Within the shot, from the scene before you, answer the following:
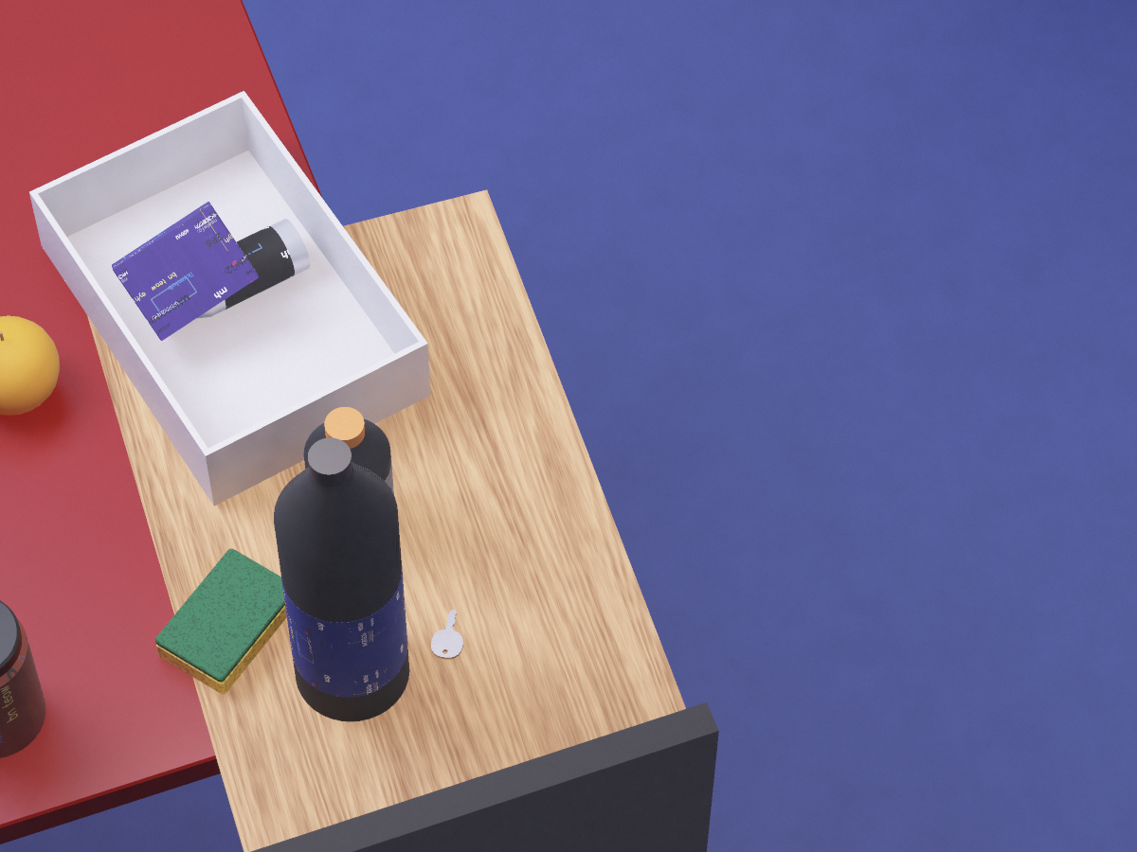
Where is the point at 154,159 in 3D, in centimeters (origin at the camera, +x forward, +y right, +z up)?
(264.8, -34.4, 22.2)

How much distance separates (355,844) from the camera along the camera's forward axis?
1815 millimetres

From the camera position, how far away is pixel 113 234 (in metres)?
2.66

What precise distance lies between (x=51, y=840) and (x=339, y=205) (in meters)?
0.86

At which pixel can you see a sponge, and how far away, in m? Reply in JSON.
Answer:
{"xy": [225, 622], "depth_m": 2.436}

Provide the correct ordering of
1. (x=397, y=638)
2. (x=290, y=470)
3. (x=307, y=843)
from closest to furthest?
(x=307, y=843) → (x=397, y=638) → (x=290, y=470)

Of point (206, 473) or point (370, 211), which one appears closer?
point (206, 473)

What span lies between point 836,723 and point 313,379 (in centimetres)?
99.9

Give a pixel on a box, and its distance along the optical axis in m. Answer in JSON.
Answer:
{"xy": [185, 271], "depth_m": 2.547}

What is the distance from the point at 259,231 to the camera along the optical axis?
102.97 inches

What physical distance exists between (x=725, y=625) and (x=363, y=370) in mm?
1029

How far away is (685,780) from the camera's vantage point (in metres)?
1.90

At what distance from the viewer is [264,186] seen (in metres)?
2.69

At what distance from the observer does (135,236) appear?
2.66m

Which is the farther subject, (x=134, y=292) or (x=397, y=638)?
(x=134, y=292)

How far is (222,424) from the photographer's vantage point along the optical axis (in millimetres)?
2561

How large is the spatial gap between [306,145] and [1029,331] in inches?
34.77

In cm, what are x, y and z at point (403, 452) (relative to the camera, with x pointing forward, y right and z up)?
(255.1, -13.3, -2.1)

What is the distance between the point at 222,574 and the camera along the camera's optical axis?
2.46 meters
